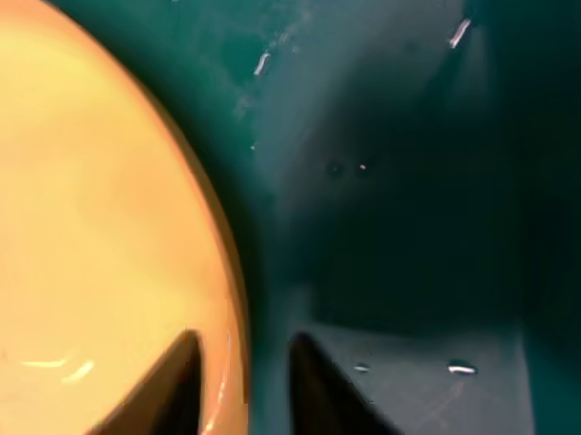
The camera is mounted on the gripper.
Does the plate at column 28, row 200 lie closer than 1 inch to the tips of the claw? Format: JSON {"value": false}
